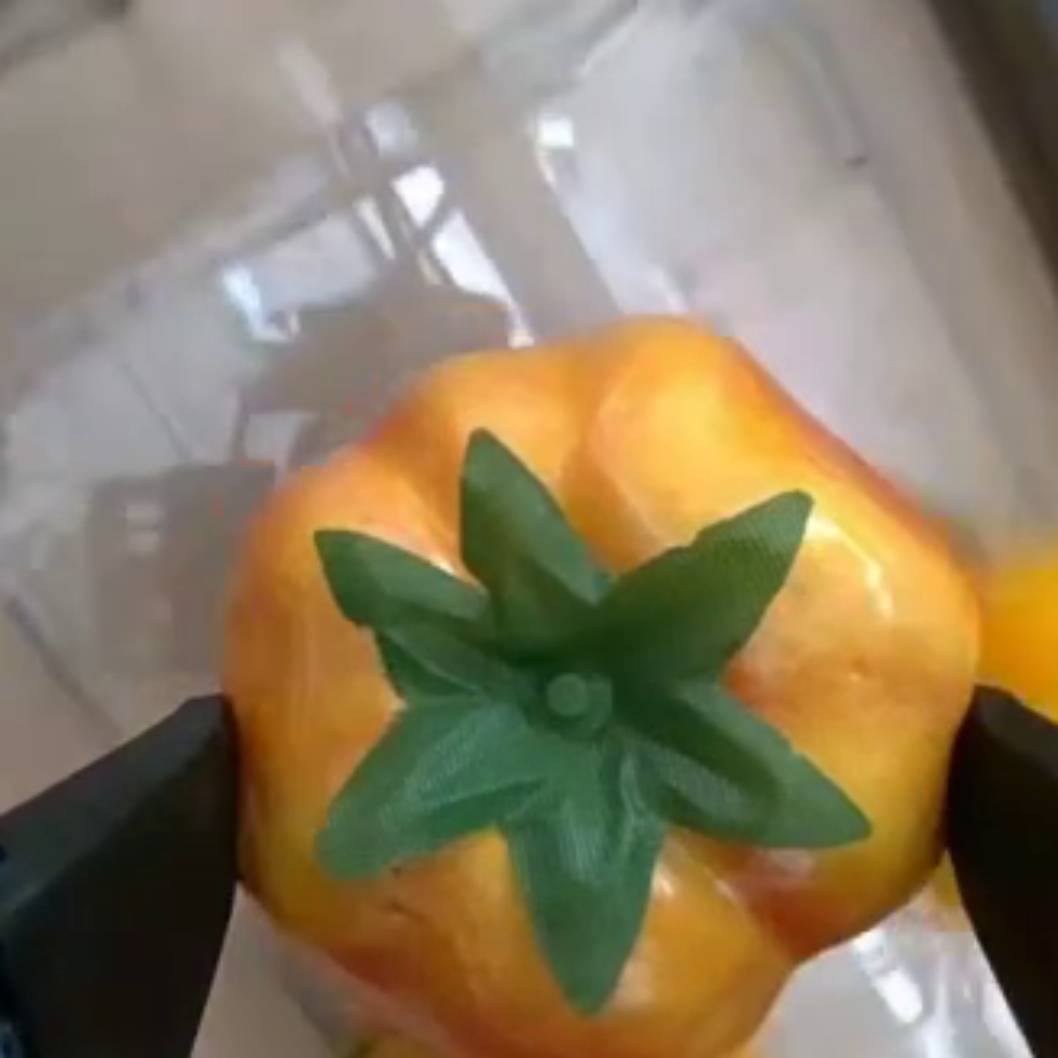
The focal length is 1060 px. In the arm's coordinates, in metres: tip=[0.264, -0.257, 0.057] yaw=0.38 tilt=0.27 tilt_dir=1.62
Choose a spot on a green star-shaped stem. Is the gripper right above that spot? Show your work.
Green star-shaped stem: at (600, 752)
Where the gripper would land: (589, 762)
Gap right in the image: about -0.002 m
Gap up in the image: about 0.005 m
Image right, in the arm's axes = (cos(yaw), sin(yaw)) = (cos(0.38), sin(0.38)) = (0.929, 0.371)
Image up, in the arm's axes = (-sin(yaw), cos(yaw)) = (-0.371, 0.929)
Move = gap right * image right + gap up * image up = -0.002 * (0.929, 0.371) + 0.005 * (-0.371, 0.929) = (-0.004, 0.004) m
Target = tip + move = (0.264, -0.257) + (-0.004, 0.004) = (0.260, -0.253) m
Length of the move = sqrt((-0.004)^2 + 0.004^2) = 0.006 m
Lined up (within 0.02 m)? 0.006 < 0.02, so yes
